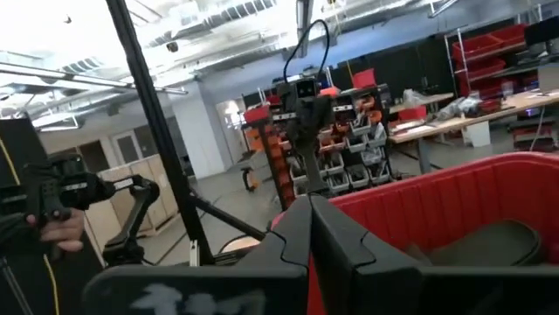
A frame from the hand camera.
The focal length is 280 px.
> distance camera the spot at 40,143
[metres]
2.20m
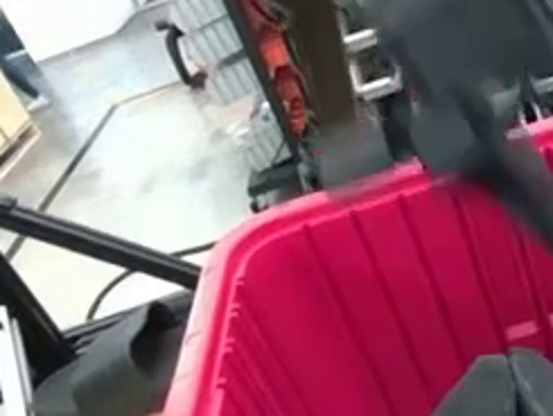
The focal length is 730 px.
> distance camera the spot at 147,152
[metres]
4.18m
